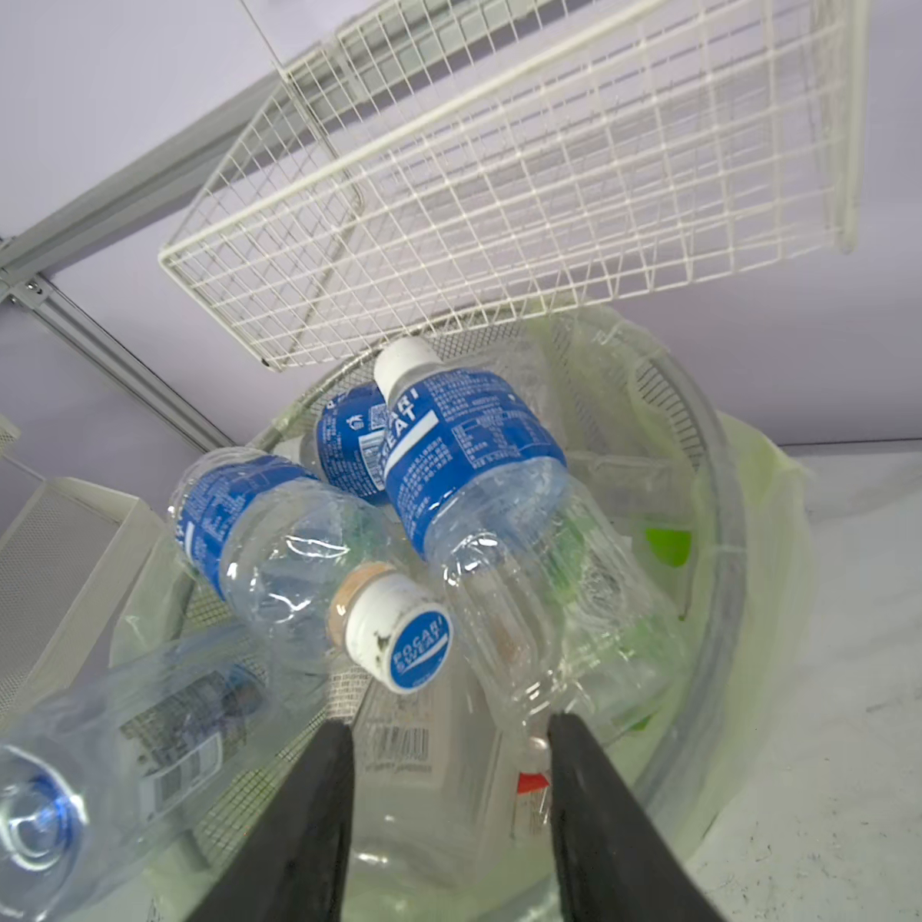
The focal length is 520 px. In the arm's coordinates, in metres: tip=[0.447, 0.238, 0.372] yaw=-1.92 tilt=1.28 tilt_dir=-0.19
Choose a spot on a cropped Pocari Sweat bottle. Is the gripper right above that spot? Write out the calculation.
Cropped Pocari Sweat bottle: pixel (568, 622)
Where the gripper would land: (708, 909)
Gap right in the image ≈ 0.015 m (as if seen from straight overhead; perspective puts the point's pixel left of the landing spot)
Gap up in the image ≈ 0.042 m
Image right, in the arm's axes = (cos(yaw), sin(yaw)) = (cos(-1.92), sin(-1.92)) = (-0.342, -0.940)
Image up, in the arm's axes = (-sin(yaw), cos(yaw)) = (0.940, -0.342)
Move = gap right * image right + gap up * image up = 0.015 * (-0.342, -0.940) + 0.042 * (0.940, -0.342) = (0.034, -0.028) m
Target = tip + move = (0.447, 0.238) + (0.034, -0.028) = (0.481, 0.210) m
Length of the move = sqrt(0.034^2 + (-0.028)^2) = 0.044 m
Lined up (within 0.02 m)? 0.044 >= 0.02, so no
